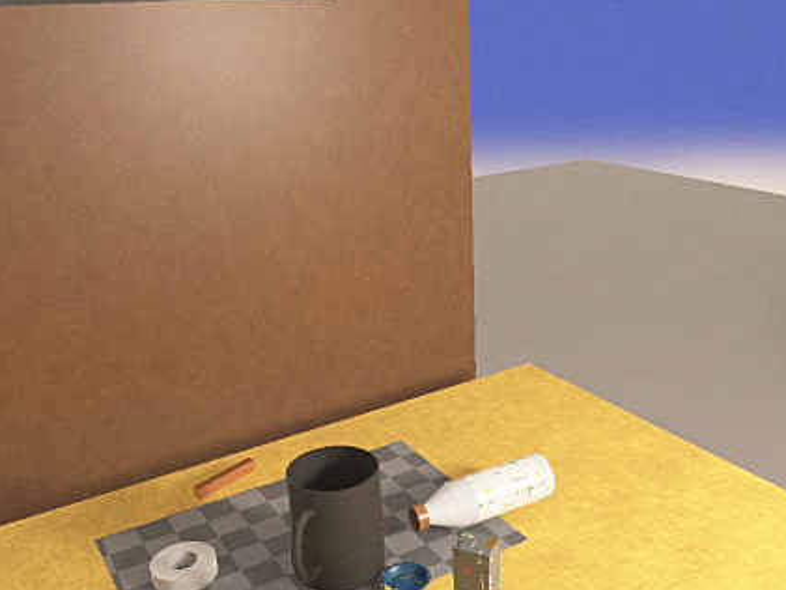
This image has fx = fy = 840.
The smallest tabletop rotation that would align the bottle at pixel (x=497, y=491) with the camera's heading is 64 degrees.
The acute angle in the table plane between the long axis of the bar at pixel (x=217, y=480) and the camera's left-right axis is 49 degrees.
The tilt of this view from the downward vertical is 72 degrees.
